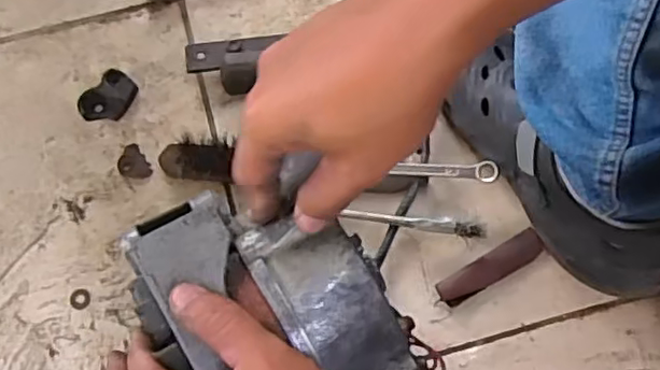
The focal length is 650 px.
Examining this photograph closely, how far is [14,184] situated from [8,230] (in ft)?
0.140

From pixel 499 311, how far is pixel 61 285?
37.5cm

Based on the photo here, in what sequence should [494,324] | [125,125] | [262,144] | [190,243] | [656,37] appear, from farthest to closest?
[125,125]
[494,324]
[656,37]
[190,243]
[262,144]

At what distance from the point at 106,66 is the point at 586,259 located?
1.542ft

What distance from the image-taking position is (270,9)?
25.90 inches

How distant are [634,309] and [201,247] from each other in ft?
1.317

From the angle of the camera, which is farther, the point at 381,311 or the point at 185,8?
the point at 185,8

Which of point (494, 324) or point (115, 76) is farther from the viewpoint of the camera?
point (115, 76)

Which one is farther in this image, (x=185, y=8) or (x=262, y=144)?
(x=185, y=8)

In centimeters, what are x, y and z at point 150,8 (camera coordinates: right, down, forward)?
(-18.0, -17.7, 65.1)

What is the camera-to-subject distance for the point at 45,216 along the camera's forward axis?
22.73 inches

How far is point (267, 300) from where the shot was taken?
0.334m

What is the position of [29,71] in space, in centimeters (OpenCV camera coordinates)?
(-28.9, -10.9, 62.5)

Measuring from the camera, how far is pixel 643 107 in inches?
17.04

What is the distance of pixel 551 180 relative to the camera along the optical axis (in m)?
0.524

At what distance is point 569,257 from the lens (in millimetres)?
535

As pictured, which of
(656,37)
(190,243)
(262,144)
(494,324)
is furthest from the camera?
(494,324)

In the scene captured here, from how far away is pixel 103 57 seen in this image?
0.635 metres

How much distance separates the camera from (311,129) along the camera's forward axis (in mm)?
265

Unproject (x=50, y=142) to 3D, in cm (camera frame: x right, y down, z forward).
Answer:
(-26.0, -3.9, 60.3)

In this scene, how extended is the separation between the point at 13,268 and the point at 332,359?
0.357m

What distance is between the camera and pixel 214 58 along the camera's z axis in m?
0.617

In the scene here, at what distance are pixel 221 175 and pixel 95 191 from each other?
119mm
